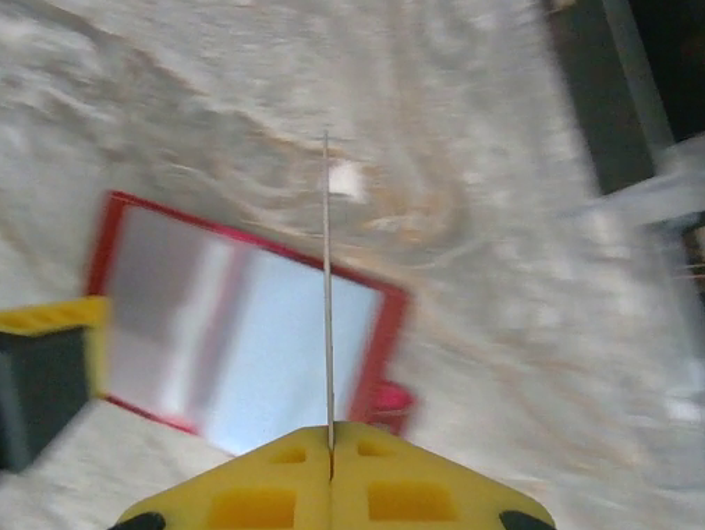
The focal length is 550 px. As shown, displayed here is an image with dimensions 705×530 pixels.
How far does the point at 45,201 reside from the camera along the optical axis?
0.295 meters

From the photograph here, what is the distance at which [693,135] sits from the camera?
16.7 centimetres

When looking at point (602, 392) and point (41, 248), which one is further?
point (41, 248)

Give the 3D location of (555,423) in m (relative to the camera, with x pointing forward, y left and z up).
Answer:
(0.227, -0.082, -0.064)

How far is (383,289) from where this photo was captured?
0.802ft

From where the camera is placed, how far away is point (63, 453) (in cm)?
29.6

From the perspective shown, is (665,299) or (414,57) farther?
(414,57)

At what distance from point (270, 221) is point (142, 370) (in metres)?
0.106

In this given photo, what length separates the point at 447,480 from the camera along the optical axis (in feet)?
0.238

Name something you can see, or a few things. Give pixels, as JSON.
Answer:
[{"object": "credit card", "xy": [329, 281]}]

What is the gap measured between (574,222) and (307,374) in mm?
134

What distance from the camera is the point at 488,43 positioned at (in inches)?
9.05

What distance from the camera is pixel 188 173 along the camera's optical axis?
0.887 ft

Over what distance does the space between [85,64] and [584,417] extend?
300 millimetres

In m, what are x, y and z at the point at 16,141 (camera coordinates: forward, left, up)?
(0.301, 0.195, 0.071)

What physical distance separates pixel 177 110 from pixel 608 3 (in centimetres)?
19.7

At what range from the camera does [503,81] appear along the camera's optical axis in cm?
22.9

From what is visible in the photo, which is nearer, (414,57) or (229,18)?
(414,57)
